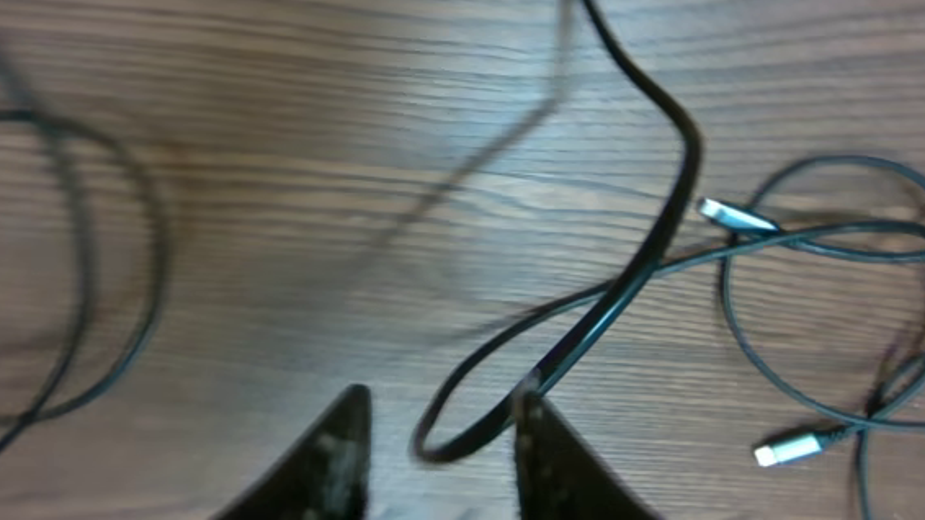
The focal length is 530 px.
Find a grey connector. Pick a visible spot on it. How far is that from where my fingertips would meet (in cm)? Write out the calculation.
Where the fingertips would meet: pixel (445, 414), depth ≈ 9.5 cm
Grey connector: pixel (796, 447), depth ≈ 26.0 cm
Forward = object depth - fingertip depth = 26.0 - 9.5 = 16.5 cm
Right of the fingertips ≈ 17.2 cm
Down from the fingertips ≈ 7.5 cm
Distance = √(forward² + right² + down²) = √(16.5² + 17.2² + 7.5²) = 25.0 cm
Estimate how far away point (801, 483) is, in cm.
26.8
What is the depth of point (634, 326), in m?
0.242
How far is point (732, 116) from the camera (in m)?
0.224
